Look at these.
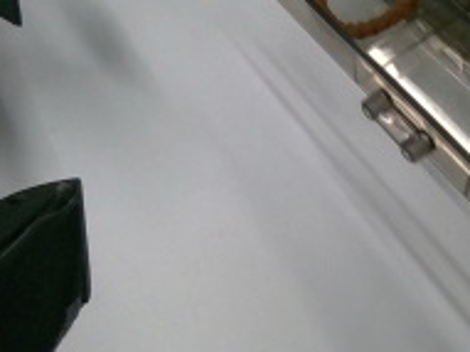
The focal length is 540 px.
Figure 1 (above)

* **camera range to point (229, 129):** 287 mm
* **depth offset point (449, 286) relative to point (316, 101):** -61 mm
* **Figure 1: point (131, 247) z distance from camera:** 267 mm
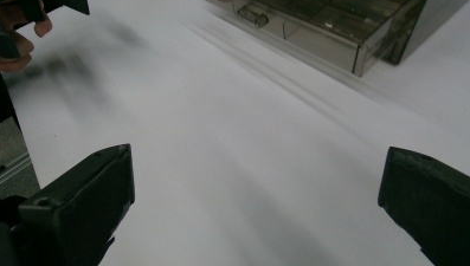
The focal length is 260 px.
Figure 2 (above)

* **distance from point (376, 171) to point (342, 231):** 52 mm
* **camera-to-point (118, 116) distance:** 276 mm
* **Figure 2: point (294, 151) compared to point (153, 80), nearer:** Point (294, 151)
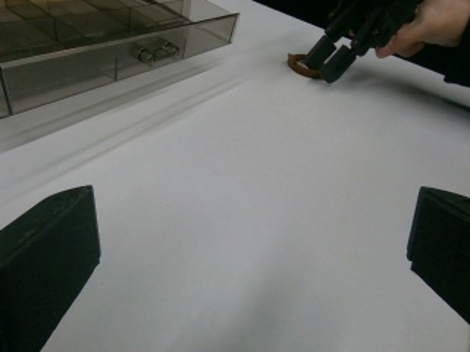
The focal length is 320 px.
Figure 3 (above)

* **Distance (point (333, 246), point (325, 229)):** 14 mm
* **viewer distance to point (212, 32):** 291 mm
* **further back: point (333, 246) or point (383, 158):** Point (383, 158)
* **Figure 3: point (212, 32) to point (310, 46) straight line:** 240 mm
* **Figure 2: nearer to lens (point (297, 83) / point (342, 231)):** Point (342, 231)
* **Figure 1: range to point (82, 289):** 90 mm
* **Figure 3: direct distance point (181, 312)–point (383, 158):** 227 mm
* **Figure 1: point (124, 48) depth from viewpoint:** 333 mm
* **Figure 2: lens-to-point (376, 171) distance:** 192 mm
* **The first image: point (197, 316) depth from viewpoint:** 243 mm
